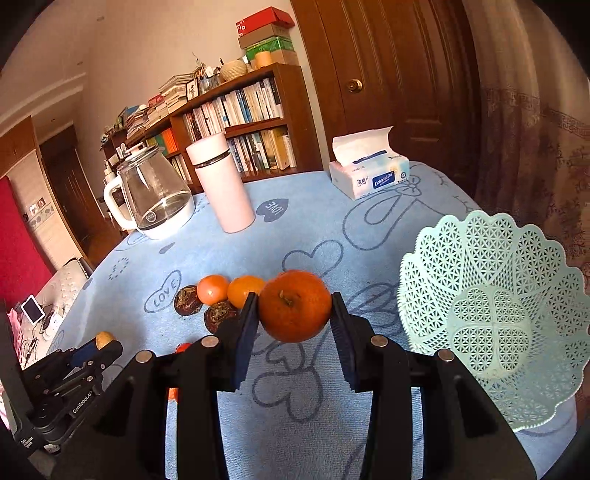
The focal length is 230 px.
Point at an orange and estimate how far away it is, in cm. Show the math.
Location: (295, 300)
Opposite edges: (263, 326), (325, 286)
Apparent span = sqrt((325 - 263)**2 + (326 - 286)**2) = 74 px
True span ~ 3.6 cm
Depth = focal length * true span / apparent span = 230 * 3.6 / 74 = 11.2 cm
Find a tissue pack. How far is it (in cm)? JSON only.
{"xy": [371, 174], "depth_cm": 34.4}
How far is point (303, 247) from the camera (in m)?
0.296
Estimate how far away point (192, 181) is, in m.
1.427
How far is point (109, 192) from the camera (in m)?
0.380
